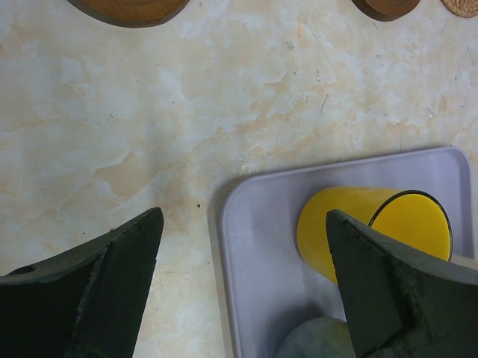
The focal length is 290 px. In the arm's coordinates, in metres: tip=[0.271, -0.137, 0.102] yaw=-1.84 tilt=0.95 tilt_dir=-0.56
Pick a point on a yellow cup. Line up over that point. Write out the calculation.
Yellow cup: pixel (411, 216)
Going straight down, the gripper lands at: (205, 205)
Offset right in the image ≈ 0.152 m
Offset up in the image ≈ -0.010 m
Image right, in the arm's axes = (cos(yaw), sin(yaw)) = (cos(-1.84), sin(-1.84)) = (-0.266, -0.964)
Image up, in the arm's axes = (-sin(yaw), cos(yaw)) = (0.964, -0.266)
Move = offset right × image right + offset up × image up = 0.152 × (-0.266, -0.964) + (-0.010) × (0.964, -0.266) = (-0.050, -0.144) m
New position = tip + move = (0.271, -0.137) + (-0.050, -0.144) = (0.221, -0.281) m
Distance to move = √((-0.050)² + (-0.144)²) = 0.152 m
Lined up before moving (within 0.02 m)? 0.152 ≥ 0.02, so no
